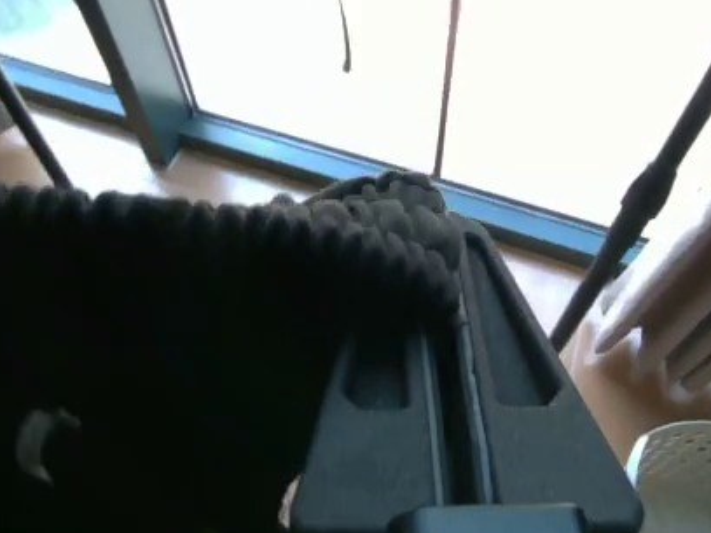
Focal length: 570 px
[INFO] depth reading for the spot at 131,62 (m): 1.34
[INFO] the spot at 685,519 depth estimate (m): 0.99
[INFO] the spot at 124,105 distance from lens (m): 1.42
[INFO] the spot at 371,152 distance from viewpoint (m): 1.56
